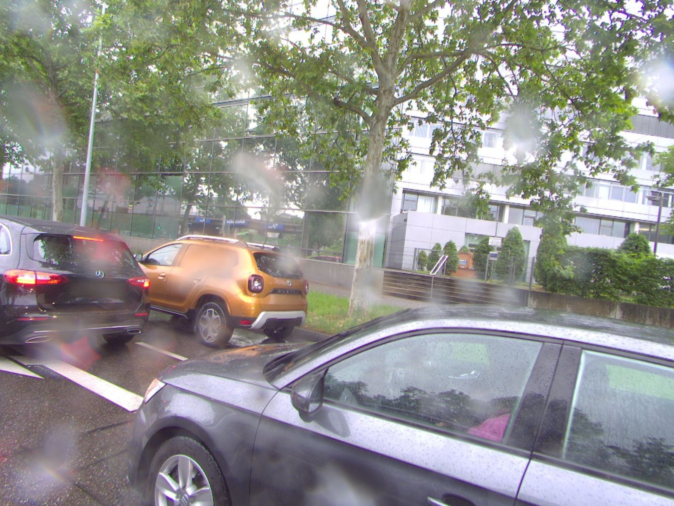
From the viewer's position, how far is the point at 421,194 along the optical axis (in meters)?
45.1

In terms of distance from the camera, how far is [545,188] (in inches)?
380

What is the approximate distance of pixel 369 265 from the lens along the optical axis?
392 inches

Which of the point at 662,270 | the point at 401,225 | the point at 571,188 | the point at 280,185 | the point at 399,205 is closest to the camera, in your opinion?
the point at 571,188

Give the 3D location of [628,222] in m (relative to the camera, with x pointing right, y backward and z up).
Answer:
(32.79, -46.87, 3.33)

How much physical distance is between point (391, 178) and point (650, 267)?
9.59 metres

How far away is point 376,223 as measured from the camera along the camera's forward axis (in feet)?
32.8

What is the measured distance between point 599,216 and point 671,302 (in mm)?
36068

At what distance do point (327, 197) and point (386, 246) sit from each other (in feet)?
35.0

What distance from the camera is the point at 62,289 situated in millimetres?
4556

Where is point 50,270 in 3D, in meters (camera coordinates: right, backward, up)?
(-3.06, -4.44, -0.18)

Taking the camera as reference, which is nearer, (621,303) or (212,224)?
(621,303)

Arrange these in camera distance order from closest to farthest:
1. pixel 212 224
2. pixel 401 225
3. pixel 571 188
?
pixel 571 188
pixel 212 224
pixel 401 225

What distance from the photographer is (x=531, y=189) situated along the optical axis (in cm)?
857

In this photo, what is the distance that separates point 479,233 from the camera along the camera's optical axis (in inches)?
1503

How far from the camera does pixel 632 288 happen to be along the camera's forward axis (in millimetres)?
14816

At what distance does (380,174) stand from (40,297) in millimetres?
7265

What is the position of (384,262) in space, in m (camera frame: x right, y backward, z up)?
(2.24, -19.42, -0.41)

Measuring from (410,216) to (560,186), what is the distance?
2907 centimetres

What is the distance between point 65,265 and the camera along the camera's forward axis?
456 centimetres

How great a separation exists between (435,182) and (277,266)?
23.0 ft

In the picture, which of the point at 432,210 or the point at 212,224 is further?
the point at 432,210
